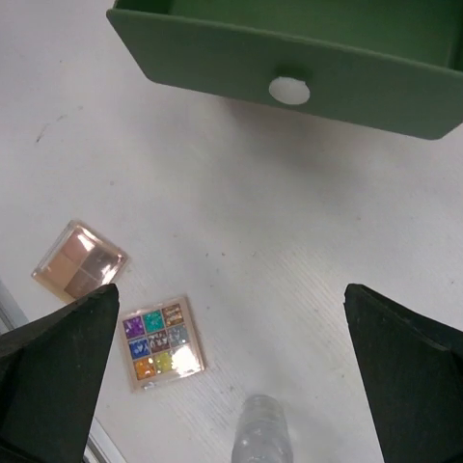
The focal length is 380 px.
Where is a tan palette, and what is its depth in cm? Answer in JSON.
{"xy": [77, 261], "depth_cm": 36.7}
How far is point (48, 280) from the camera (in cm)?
36.7
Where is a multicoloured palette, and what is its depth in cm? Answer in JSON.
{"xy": [160, 341], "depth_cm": 34.8}
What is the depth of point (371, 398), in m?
0.121
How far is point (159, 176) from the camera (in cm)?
37.9
